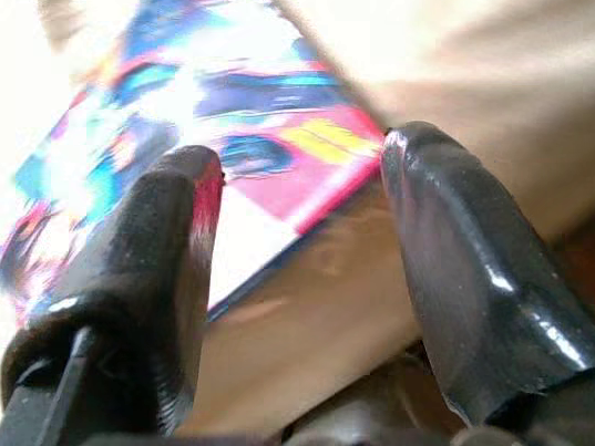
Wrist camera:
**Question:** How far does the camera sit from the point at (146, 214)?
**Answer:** 6.2 centimetres.

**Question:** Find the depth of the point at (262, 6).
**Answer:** 19.3 centimetres.

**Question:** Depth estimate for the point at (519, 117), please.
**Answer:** 15.3 centimetres.

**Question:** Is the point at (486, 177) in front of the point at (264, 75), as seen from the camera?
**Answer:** Yes.

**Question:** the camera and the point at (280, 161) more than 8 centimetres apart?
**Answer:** Yes.

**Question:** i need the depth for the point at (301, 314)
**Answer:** 18.6 centimetres.

